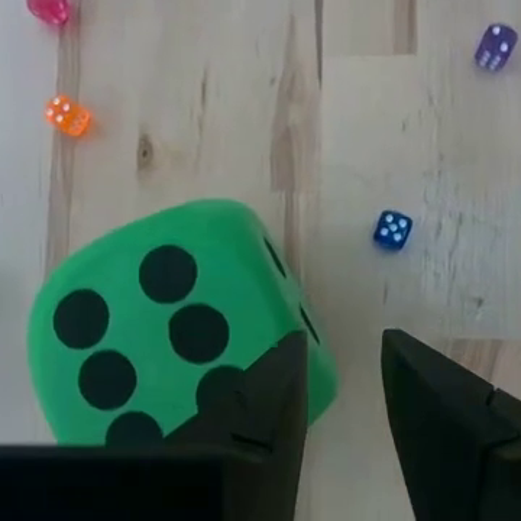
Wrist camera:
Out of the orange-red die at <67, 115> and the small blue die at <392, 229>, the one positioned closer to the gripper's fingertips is the small blue die.
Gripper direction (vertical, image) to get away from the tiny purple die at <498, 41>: down.
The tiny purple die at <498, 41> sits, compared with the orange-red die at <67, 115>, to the right in the photo.
